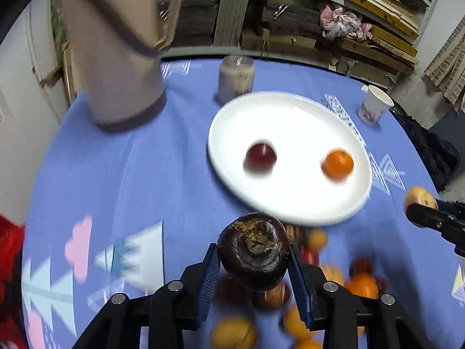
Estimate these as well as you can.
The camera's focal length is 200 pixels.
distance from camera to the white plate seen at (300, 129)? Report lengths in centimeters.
Maybe 33.1 centimetres.

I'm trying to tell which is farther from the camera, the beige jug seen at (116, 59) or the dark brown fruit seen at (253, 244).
The beige jug, by depth.

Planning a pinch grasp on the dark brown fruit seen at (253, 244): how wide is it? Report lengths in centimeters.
About 4.2 centimetres.

